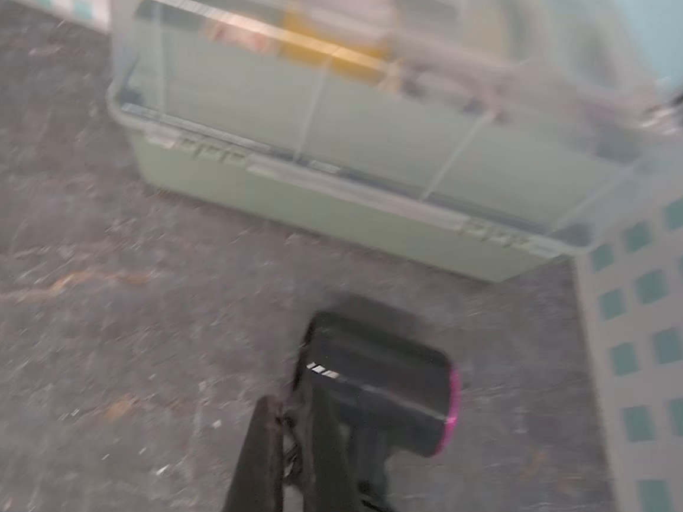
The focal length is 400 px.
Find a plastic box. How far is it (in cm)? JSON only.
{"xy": [349, 68], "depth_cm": 26.9}
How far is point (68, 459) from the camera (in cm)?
28.7
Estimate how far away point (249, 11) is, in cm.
26.1
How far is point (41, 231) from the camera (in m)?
0.369
